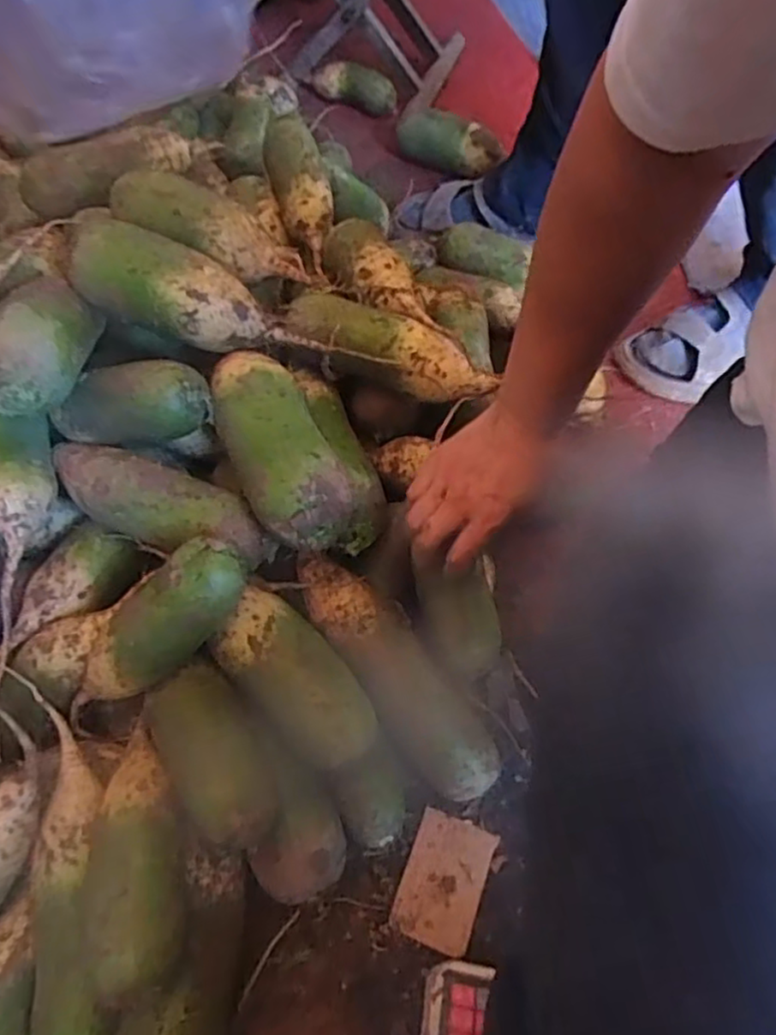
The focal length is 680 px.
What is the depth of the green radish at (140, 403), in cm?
56.2
